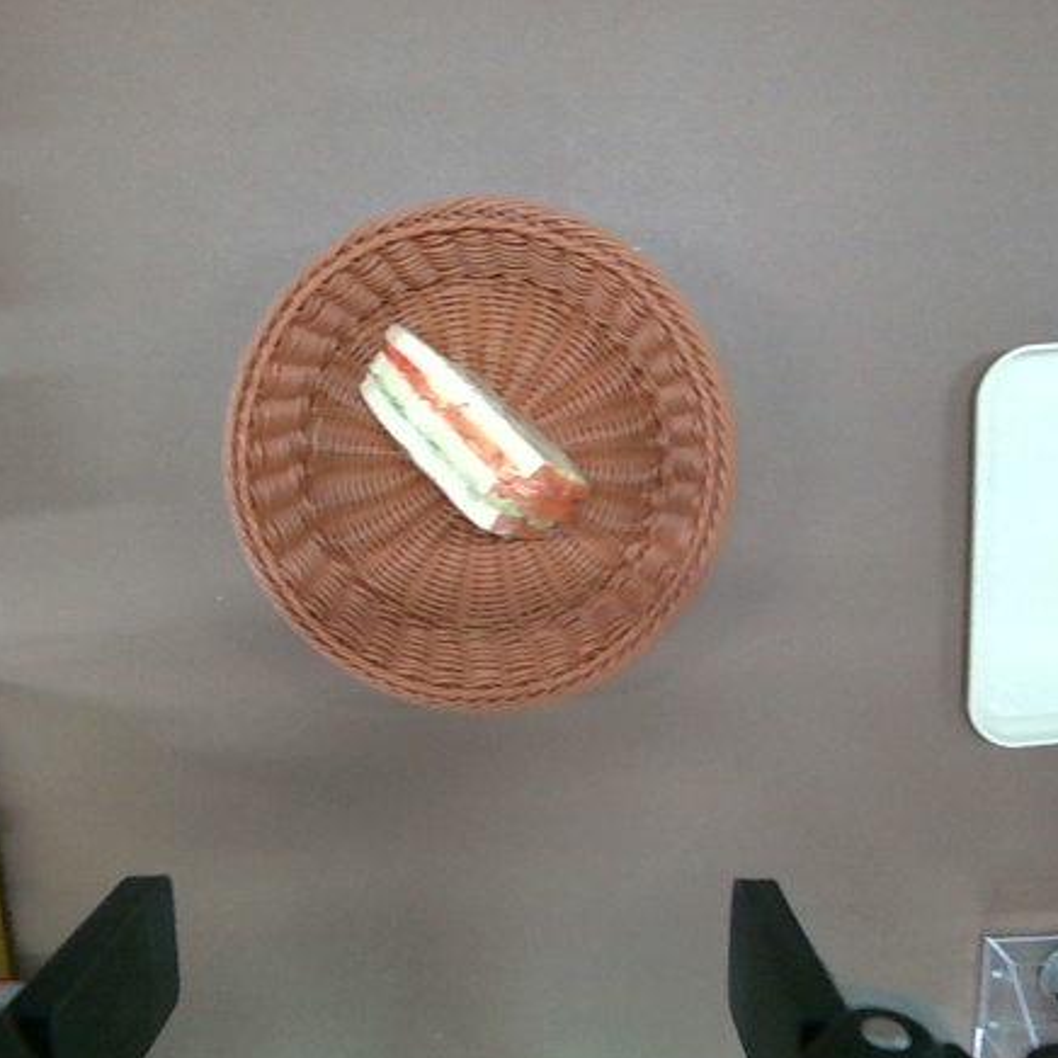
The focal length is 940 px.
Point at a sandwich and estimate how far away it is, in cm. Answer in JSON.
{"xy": [471, 438], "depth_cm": 48.6}
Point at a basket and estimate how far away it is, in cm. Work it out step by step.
Location: (309, 581)
Edge pixels: (478, 200), (478, 707)
Span in the image = 707 − 200 = 507 px
True span ≈ 29.1 cm
Depth = focal length × true span ÷ span in the image = 940 × 29.1 ÷ 507 = 54.0 cm
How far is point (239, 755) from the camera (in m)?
0.64
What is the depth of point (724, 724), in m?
0.64
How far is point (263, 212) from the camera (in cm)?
56.4
